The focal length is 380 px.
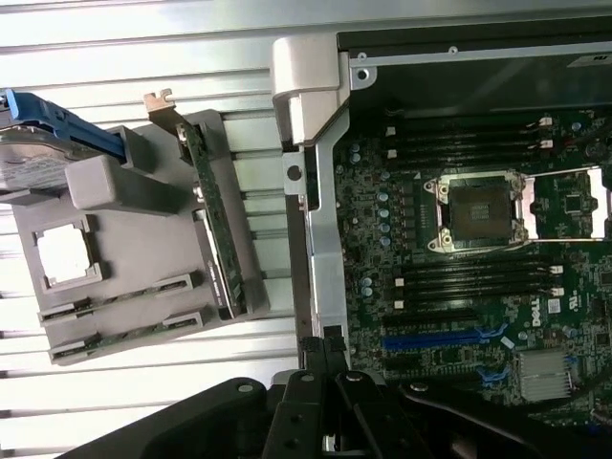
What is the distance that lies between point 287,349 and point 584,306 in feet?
0.96

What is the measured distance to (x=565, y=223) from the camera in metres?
0.36

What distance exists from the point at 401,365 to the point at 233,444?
11.53 inches

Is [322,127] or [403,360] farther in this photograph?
[403,360]

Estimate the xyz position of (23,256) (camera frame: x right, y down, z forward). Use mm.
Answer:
(-282, 23, 373)

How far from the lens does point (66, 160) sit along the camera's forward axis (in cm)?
27.8

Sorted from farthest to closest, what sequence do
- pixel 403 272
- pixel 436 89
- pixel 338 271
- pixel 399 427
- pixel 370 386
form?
pixel 403 272 > pixel 436 89 > pixel 338 271 > pixel 370 386 > pixel 399 427

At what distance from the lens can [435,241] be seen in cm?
35.4

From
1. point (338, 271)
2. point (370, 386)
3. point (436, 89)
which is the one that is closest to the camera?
point (370, 386)

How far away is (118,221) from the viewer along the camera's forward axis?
36.3 cm

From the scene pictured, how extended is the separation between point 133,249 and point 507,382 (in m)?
0.38

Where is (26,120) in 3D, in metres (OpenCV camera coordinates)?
(-0.162, -0.066, 0.216)

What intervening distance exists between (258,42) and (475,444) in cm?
37.9

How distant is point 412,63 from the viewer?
0.20 m

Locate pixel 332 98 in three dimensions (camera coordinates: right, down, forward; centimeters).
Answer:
(1.5, -7.4, 20.4)

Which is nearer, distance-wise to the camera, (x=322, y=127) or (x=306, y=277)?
(x=322, y=127)

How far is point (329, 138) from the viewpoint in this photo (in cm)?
21.8

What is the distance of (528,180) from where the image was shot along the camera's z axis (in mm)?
345

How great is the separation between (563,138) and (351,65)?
0.27 meters

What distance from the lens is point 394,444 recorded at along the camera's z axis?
75 millimetres

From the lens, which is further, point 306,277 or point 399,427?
point 306,277

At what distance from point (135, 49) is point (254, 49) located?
0.12 m

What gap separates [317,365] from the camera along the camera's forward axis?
0.418ft
